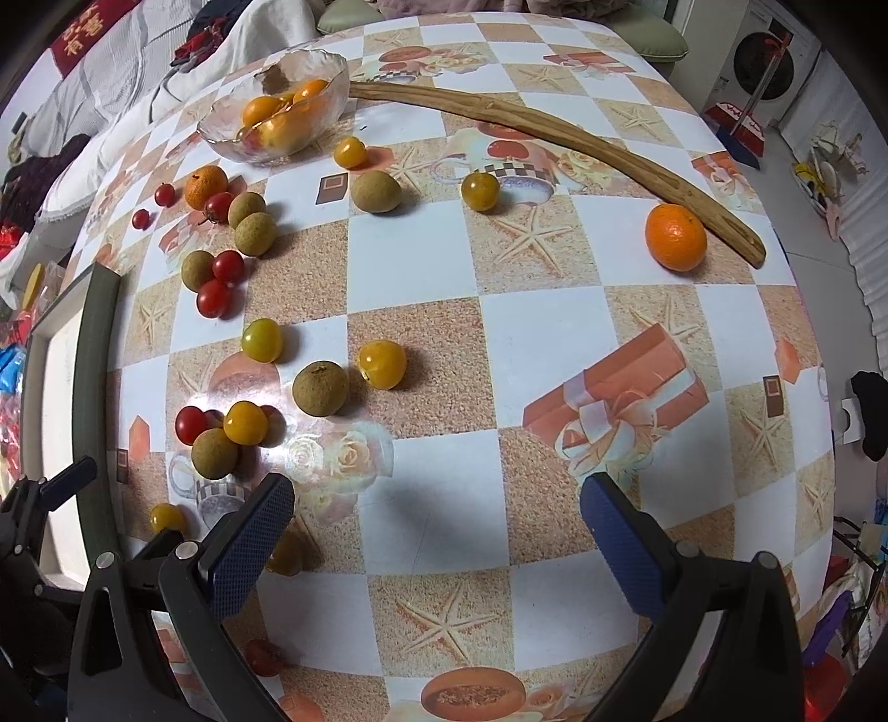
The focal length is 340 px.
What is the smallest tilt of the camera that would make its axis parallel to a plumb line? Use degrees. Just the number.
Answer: 16
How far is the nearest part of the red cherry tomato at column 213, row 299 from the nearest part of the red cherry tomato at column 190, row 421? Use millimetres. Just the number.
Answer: 52
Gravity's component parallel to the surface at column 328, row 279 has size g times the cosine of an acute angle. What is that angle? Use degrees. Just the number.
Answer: 90
